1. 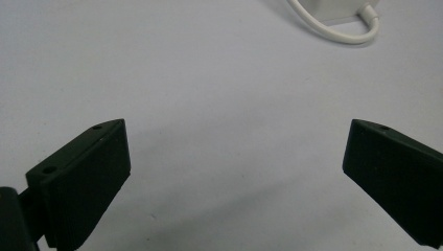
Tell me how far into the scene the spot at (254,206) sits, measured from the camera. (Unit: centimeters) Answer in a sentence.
The spot at (254,206) is at a depth of 12.5 cm.
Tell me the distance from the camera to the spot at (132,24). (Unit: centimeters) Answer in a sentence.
The photo places the spot at (132,24) at a depth of 18.0 cm.
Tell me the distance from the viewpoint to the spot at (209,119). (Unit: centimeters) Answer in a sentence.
From the lens, the spot at (209,119) is about 14.8 cm away.
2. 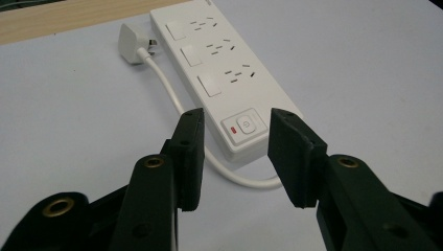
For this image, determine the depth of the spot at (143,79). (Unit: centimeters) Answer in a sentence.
The distance between the lens and the spot at (143,79) is 26.2 cm.
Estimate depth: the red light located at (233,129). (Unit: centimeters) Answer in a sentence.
The range from the camera to the red light located at (233,129) is 21.1 cm.
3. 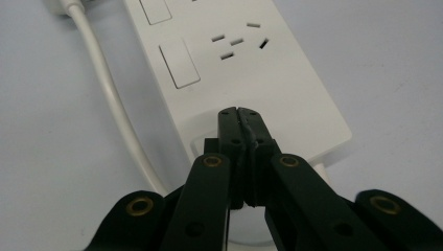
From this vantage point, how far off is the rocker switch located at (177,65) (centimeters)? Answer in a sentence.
The camera depth at the rocker switch located at (177,65) is 12.6 cm.
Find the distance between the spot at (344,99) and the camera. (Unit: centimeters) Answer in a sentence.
From where the picture was taken, the spot at (344,99) is about 15.3 cm away.
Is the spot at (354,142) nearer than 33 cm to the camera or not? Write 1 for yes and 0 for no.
1
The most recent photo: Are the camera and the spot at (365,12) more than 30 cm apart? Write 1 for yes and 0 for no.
0
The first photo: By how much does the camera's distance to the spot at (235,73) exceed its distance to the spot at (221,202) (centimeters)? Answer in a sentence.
The camera's distance to the spot at (235,73) is greater than its distance to the spot at (221,202) by 4.7 cm.
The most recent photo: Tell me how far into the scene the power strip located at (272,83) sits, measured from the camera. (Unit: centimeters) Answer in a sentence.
The photo places the power strip located at (272,83) at a depth of 12.6 cm.
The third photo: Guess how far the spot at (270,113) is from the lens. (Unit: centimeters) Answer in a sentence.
The distance between the lens and the spot at (270,113) is 12.0 cm.
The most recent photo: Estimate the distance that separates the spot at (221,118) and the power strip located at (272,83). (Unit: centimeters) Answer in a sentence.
Taking depth into account, the spot at (221,118) and the power strip located at (272,83) are 4.6 cm apart.
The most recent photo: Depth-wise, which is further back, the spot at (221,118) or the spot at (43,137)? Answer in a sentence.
In terms of distance to the camera, between the spot at (221,118) and the spot at (43,137) the larger belongs to the spot at (43,137).
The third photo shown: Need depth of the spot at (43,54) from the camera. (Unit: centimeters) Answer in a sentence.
The distance from the camera to the spot at (43,54) is 15.1 cm.
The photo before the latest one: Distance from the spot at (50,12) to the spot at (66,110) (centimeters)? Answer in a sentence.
Measured point to point, the spot at (66,110) and the spot at (50,12) are 16.5 cm apart.
